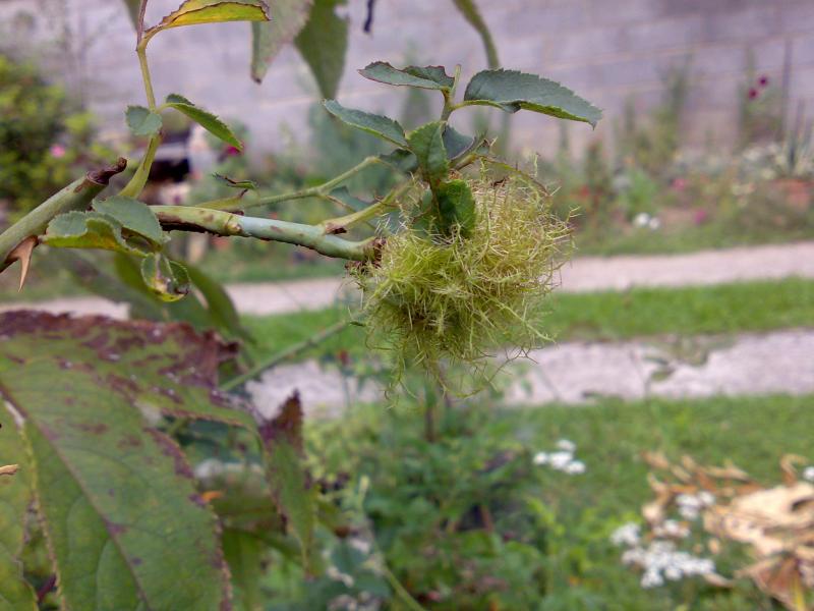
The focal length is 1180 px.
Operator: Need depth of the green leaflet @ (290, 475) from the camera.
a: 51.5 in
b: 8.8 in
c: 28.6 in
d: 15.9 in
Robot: d
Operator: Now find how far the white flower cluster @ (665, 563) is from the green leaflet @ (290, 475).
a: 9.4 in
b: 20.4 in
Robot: b
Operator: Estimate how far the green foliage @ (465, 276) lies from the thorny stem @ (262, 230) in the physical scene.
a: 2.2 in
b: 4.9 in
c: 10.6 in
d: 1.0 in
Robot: a
